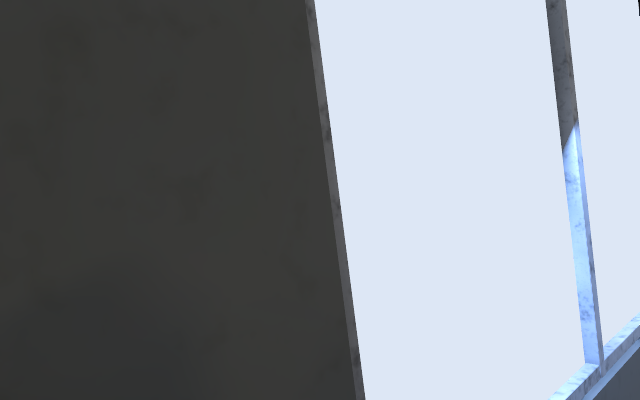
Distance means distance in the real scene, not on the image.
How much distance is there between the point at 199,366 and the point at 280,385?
0.120 m

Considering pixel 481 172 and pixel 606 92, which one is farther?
pixel 606 92

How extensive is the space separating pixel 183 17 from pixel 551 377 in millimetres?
1274

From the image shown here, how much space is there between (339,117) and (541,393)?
3.078 ft

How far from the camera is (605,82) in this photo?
1.763 meters

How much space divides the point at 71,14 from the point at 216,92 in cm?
16.5

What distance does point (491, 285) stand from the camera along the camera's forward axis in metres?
1.147

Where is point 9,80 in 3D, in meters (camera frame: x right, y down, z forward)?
(-0.272, -0.105, 0.442)

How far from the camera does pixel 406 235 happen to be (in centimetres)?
94.4

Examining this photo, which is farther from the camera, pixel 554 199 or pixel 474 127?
pixel 554 199

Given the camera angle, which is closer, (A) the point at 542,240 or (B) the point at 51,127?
(B) the point at 51,127

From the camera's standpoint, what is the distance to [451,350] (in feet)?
3.357

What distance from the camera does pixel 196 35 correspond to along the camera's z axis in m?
0.572

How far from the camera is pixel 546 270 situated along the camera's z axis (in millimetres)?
1349

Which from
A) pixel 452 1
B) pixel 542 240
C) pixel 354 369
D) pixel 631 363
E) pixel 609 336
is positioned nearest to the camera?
pixel 354 369

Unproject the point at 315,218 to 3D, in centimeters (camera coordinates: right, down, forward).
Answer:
(-0.6, 2.5, 68.1)

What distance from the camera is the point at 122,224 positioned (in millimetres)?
503

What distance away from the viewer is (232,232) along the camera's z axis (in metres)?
0.590

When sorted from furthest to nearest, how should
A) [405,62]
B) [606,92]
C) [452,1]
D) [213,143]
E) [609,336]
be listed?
[606,92] > [609,336] > [452,1] > [405,62] > [213,143]

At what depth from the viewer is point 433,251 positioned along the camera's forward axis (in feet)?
3.282

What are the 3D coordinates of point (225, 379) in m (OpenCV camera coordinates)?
(-0.107, 0.203, 0.572)

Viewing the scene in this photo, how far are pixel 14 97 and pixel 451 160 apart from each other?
0.826m

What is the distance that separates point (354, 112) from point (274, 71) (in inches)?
9.78
